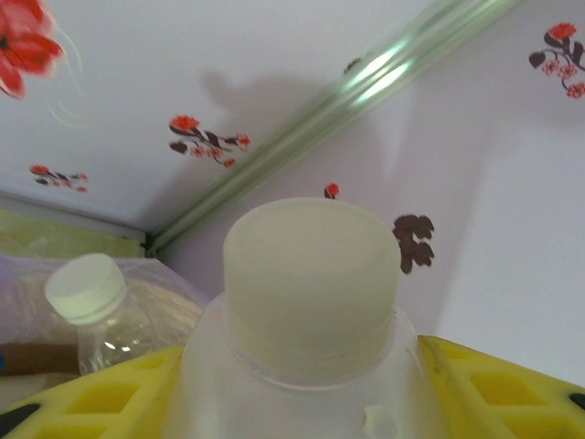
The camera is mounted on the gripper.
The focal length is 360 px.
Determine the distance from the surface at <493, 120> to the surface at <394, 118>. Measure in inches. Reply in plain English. The vector from the surface at <493, 120> to the surface at <394, 118> has a length of 3.9 inches.
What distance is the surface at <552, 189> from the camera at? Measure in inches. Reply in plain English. The estimated depth of the surface at <552, 189> from the camera is 10.6 inches.
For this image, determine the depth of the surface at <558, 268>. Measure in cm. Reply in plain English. The surface at <558, 268> sits 25.6 centimetres from the camera.
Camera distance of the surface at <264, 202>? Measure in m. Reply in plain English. The camera sees the surface at <264, 202> at a depth of 0.481 metres.
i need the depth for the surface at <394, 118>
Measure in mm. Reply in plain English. The surface at <394, 118> sits 380 millimetres from the camera.
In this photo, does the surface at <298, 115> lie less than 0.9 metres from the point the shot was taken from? Yes
